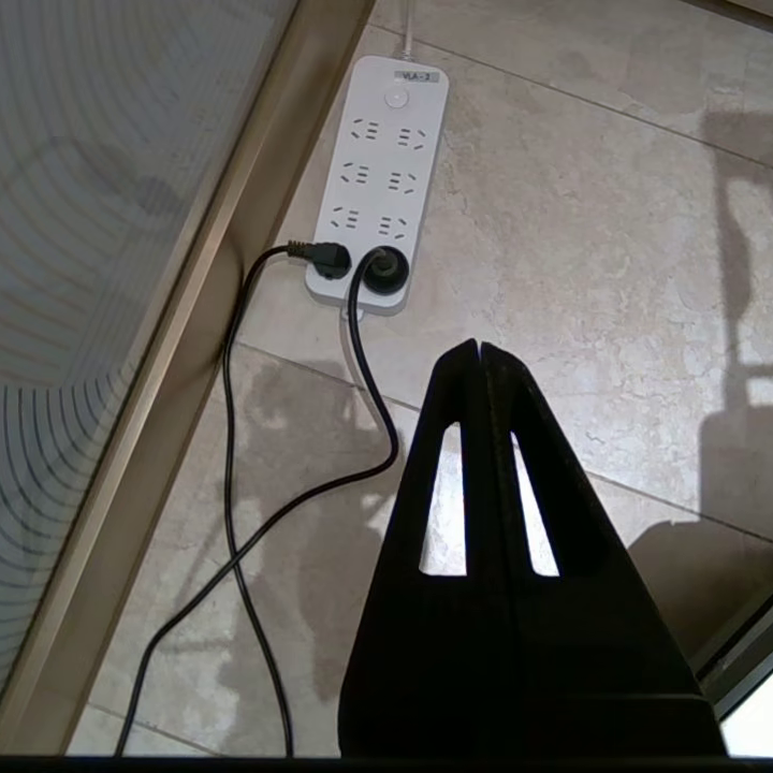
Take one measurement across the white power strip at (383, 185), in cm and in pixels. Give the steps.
Actual span ≈ 8.8 cm
Edges: (328, 173), (427, 195)
Span in the image = √((427 - 328)² + (195 - 173)²) = 101 px
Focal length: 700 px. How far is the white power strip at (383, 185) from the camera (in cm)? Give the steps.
Depth = focal length × actual span / span in the image = 700 × 8.8 / 101 = 61.0 cm
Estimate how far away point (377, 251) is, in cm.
58.3
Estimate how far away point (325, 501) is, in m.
0.601
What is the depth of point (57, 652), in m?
0.484
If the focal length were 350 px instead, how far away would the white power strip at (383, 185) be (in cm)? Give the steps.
Depth = focal length × actual span / span in the image = 350 × 8.8 / 101 = 30.5 cm
